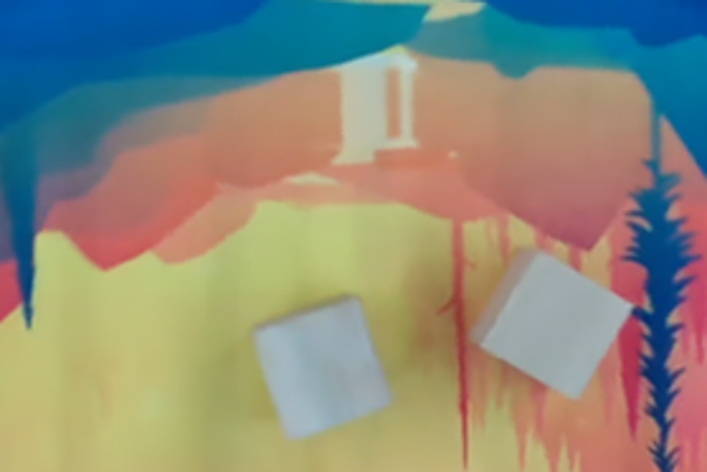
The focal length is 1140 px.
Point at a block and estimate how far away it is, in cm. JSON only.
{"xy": [551, 323], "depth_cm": 30.1}
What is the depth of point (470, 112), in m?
0.323
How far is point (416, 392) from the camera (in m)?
0.328
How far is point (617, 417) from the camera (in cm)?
33.4
